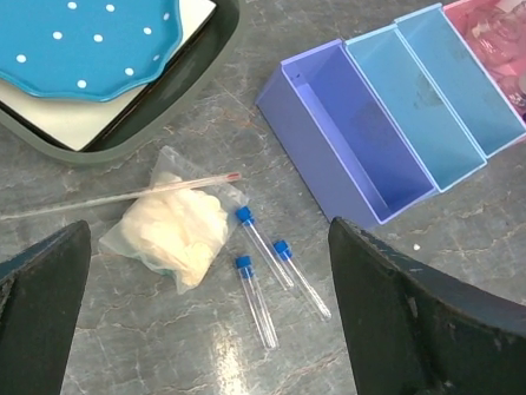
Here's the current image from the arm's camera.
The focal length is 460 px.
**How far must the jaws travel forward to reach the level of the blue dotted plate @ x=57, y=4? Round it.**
29 centimeters

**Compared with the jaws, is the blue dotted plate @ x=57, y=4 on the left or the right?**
left

